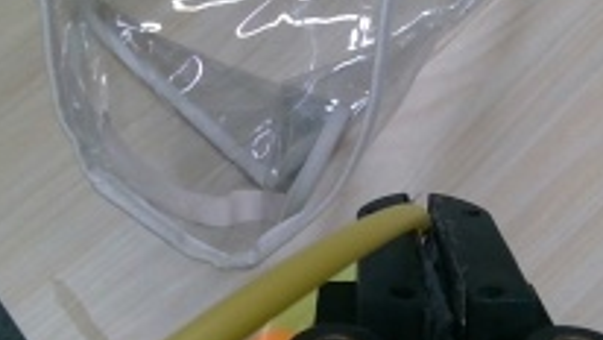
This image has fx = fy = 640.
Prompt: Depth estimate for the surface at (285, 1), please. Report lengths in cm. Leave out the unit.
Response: 43.2

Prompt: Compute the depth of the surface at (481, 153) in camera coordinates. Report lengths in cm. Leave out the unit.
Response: 37.1

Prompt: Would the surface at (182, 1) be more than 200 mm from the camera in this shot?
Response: yes

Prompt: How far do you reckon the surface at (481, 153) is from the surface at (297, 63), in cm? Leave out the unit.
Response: 13.1

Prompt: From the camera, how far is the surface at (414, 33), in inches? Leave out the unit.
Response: 16.0

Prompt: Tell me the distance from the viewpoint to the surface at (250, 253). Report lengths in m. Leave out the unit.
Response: 0.260

